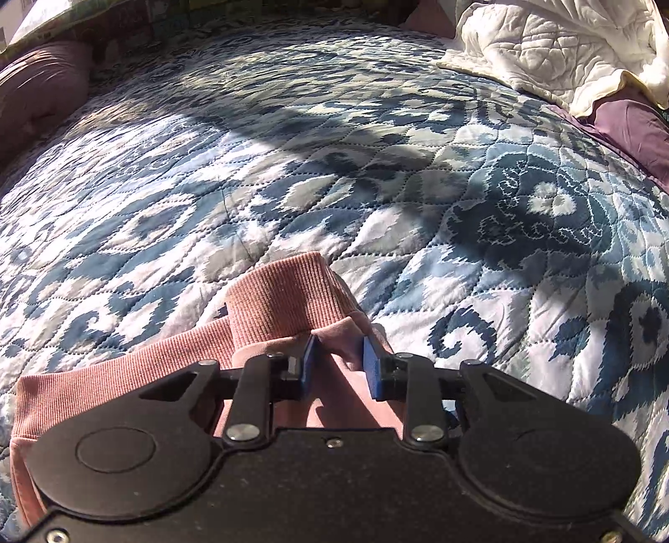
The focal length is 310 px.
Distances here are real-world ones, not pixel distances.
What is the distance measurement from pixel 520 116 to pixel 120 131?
62.8 cm

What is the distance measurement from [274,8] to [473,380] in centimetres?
159.3

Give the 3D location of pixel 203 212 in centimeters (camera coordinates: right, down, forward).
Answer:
(-10.5, -4.5, 23.0)

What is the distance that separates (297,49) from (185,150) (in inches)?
20.81

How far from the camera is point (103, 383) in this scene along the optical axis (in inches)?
5.41

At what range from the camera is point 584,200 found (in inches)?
9.68

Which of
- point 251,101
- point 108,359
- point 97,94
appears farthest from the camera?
point 97,94

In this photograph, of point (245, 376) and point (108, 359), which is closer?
point (245, 376)

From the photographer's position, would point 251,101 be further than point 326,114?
Yes

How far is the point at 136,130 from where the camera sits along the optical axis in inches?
14.79

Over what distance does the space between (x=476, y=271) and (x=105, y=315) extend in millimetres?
255

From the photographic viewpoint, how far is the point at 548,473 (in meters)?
0.04

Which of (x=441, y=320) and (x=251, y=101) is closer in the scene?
(x=441, y=320)

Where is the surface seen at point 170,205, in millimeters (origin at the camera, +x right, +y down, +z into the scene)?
(-144, -56, 240)

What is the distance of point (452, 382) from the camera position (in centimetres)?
8.7

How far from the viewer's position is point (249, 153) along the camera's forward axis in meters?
0.28

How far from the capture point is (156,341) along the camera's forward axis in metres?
0.16

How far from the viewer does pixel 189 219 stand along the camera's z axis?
0.741 ft

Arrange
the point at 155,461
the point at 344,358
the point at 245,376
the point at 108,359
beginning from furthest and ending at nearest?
the point at 108,359 → the point at 344,358 → the point at 245,376 → the point at 155,461

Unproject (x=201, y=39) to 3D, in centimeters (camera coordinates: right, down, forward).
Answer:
(-54.4, -93.2, 91.8)

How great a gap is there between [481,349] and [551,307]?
65 mm

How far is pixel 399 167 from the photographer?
10.40 inches

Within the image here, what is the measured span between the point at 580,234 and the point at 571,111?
0.39 m
